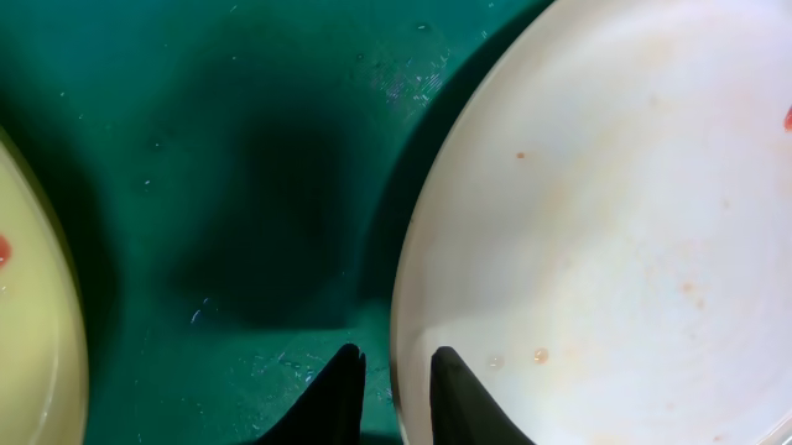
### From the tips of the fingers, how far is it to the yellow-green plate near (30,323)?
About 0.084 meters straight-line.

